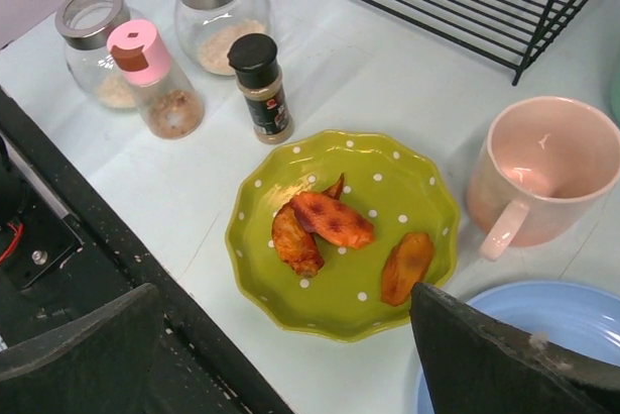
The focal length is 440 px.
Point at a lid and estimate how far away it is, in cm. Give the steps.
Location: (252, 56)
Endpoints: (250, 33), (257, 87)
Apparent size = sqrt((257 - 250)^2 + (87 - 33)^2) = 54 px
Physical size: about 4.4 cm
Depth = focal length * physical size / apparent size = 440 * 4.4 / 54 = 35.9 cm
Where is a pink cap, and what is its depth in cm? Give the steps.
Location: (136, 45)
Endpoints: (117, 64), (161, 41)
Apparent size = sqrt((161 - 117)^2 + (64 - 41)^2) = 50 px
Physical size: about 4.4 cm
Depth = focal length * physical size / apparent size = 440 * 4.4 / 50 = 38.7 cm
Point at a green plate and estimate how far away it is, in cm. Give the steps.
Location: (329, 305)
Endpoints: (228, 228), (455, 245)
Apparent size = sqrt((455 - 228)^2 + (245 - 228)^2) = 228 px
Physical size: about 19.0 cm
Depth = focal length * physical size / apparent size = 440 * 19.0 / 228 = 36.7 cm
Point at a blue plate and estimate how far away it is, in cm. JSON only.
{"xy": [590, 320], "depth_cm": 31.5}
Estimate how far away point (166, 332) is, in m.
0.38
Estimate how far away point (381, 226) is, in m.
0.38
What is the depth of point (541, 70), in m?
0.42
